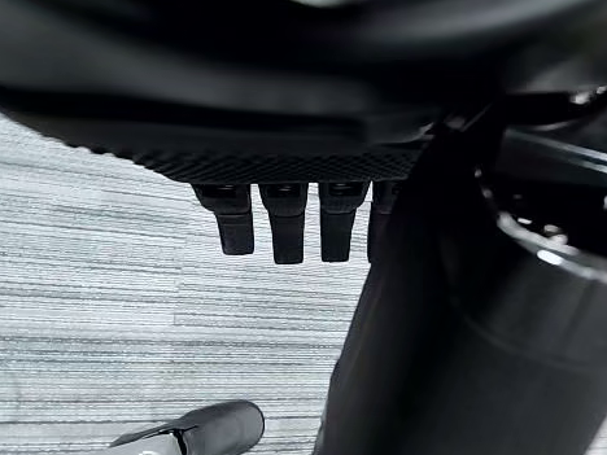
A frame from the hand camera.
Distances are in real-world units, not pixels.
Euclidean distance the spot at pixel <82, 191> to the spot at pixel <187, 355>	303mm.
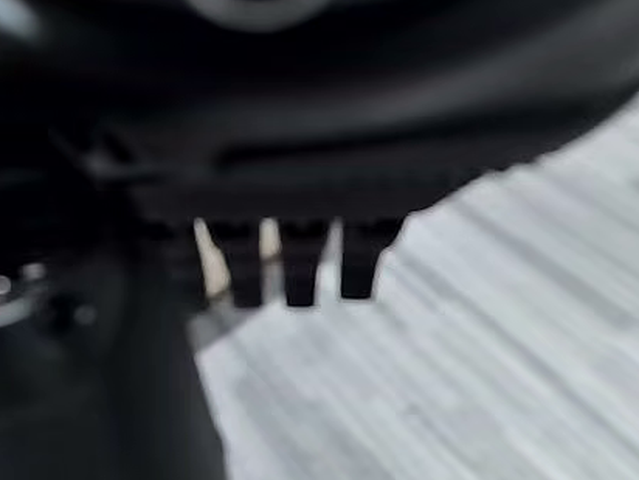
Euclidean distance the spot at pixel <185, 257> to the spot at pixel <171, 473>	57mm.
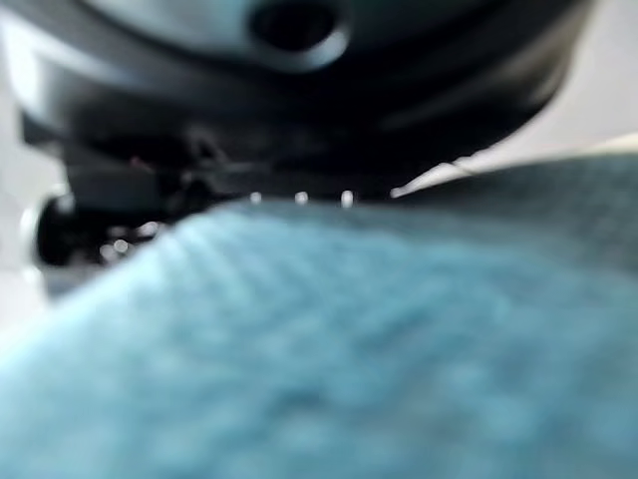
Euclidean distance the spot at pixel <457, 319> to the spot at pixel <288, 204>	50mm.
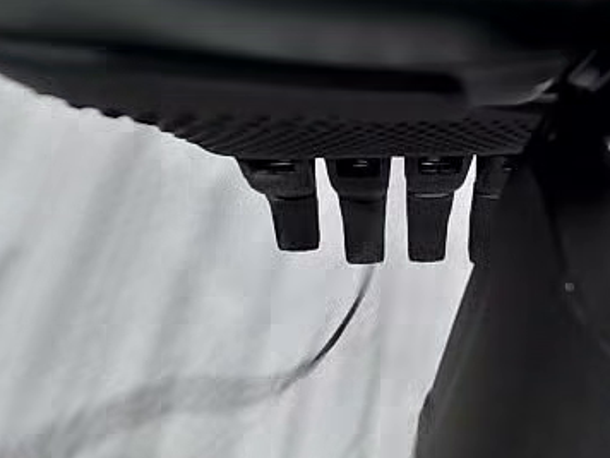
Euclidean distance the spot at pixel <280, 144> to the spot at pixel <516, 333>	51mm.
